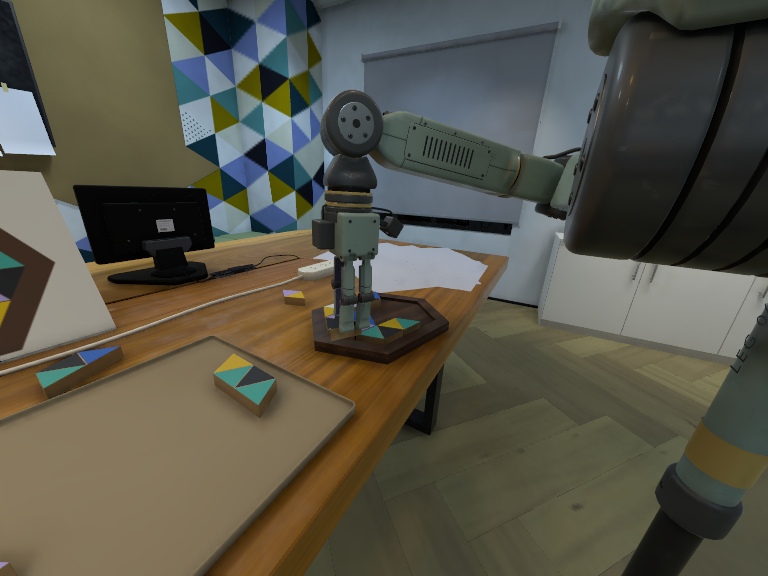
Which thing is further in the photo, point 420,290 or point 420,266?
point 420,266

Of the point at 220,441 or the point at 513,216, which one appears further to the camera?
the point at 513,216

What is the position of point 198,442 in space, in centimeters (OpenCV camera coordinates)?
(-19.5, 16.2, 29.6)

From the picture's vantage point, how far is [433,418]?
1227 mm

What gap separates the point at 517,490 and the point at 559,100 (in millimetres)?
2678

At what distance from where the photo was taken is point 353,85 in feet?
9.533

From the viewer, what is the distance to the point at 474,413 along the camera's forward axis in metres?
1.379

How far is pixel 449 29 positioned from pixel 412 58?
1.189ft

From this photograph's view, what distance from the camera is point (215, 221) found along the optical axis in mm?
3014

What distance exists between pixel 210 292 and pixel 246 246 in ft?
1.945

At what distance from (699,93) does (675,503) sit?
0.387 meters

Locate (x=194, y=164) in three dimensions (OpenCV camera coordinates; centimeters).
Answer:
(-182.7, -119.1, 271.7)

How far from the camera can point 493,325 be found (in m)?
2.319

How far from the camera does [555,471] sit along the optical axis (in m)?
1.107

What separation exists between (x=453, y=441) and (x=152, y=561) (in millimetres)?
1212

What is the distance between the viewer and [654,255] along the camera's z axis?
0.130m

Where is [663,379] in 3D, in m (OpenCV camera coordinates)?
(1.702, 0.557, 1.716)

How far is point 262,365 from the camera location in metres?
0.427

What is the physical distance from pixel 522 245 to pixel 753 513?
2.023 metres

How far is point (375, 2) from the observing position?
260.6cm

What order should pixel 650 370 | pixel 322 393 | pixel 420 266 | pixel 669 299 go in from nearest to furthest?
pixel 322 393 < pixel 420 266 < pixel 650 370 < pixel 669 299

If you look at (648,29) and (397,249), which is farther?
(397,249)

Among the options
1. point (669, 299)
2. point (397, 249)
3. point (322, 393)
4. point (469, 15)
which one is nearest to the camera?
point (322, 393)
